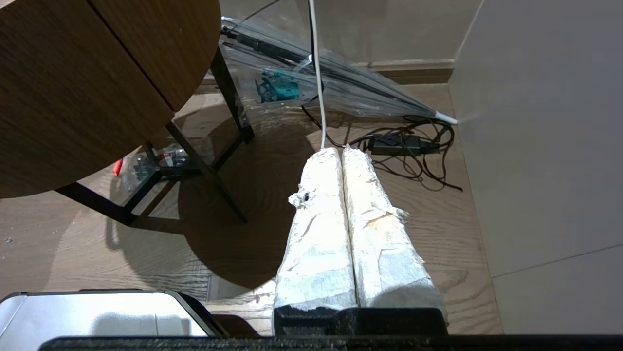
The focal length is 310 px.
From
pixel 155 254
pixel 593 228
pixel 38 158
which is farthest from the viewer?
pixel 155 254

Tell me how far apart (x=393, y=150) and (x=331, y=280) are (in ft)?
2.411

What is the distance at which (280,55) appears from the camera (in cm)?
69.4

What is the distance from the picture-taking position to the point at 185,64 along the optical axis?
1.013 ft

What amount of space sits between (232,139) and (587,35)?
657 millimetres

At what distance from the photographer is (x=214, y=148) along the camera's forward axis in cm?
79.9

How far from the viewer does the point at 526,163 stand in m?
0.510

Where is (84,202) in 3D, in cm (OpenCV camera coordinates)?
(-44.3, 4.9, 58.9)

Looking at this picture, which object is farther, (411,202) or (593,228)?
(411,202)

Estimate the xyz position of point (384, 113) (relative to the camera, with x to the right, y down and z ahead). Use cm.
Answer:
(17.3, -15.5, 77.4)

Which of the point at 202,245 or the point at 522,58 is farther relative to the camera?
the point at 202,245

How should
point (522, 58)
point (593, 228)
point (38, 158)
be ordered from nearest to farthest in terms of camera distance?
point (38, 158), point (593, 228), point (522, 58)

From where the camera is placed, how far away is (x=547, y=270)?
47.1 centimetres

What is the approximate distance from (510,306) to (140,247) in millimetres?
783

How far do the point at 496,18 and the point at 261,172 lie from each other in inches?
22.95

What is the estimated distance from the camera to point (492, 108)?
61.3 centimetres

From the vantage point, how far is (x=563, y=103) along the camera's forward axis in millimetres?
422

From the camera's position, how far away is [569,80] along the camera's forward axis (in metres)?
0.410

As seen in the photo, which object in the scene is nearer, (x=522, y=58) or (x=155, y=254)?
(x=522, y=58)

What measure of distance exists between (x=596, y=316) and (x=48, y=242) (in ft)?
3.403

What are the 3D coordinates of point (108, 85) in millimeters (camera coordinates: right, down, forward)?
(-166, -73, 247)

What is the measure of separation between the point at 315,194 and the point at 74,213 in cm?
88.7

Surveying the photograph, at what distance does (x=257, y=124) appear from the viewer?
32.26 inches
